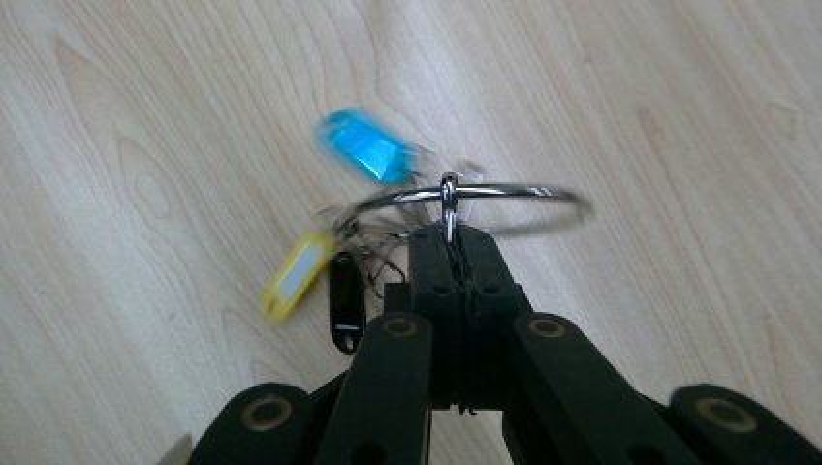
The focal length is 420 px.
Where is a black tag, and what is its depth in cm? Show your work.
Pixel: (346, 299)
Endpoints: (347, 252), (347, 353)
Apparent size = 353 - 252 = 101 px
Real size ≈ 4.8 cm
Distance = focal length × real size / apparent size = 420 × 4.8 / 101 = 20.0 cm
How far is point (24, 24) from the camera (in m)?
0.201
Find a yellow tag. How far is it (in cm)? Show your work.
Pixel: (295, 278)
Endpoints: (265, 315), (327, 233)
Apparent size = √((327 - 265)² + (315 - 233)²) = 103 px
Real size ≈ 4.9 cm
Distance = focal length × real size / apparent size = 420 × 4.9 / 103 = 20.0 cm
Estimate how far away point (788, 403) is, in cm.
20.3
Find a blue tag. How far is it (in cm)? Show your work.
Pixel: (369, 150)
Endpoints: (326, 116), (411, 177)
Apparent size = √((411 - 326)² + (177 - 116)²) = 105 px
Real size ≈ 5.0 cm
Distance = focal length × real size / apparent size = 420 × 5.0 / 105 = 20.0 cm
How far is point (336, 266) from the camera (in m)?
0.196
